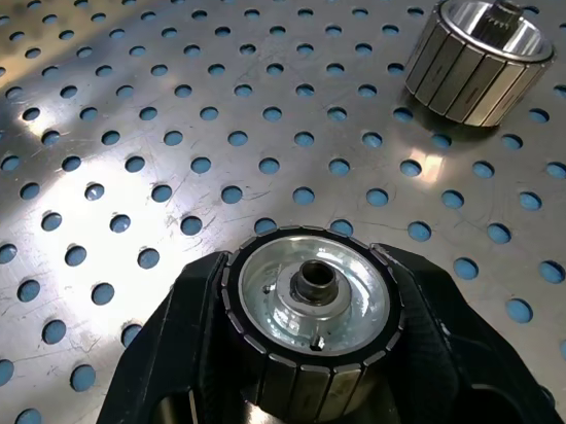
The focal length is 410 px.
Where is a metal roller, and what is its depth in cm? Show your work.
Location: (479, 55)
Endpoints: (423, 32), (531, 86)
Size in pixels = √((531 - 423)² + (86 - 32)²) = 121 px
Physical size ≈ 3.5 cm
Depth = focal length × physical size / size in pixels = 410 × 3.5 / 121 = 11.9 cm
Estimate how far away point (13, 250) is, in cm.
11.7
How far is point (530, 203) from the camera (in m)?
0.118
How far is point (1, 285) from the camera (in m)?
0.111
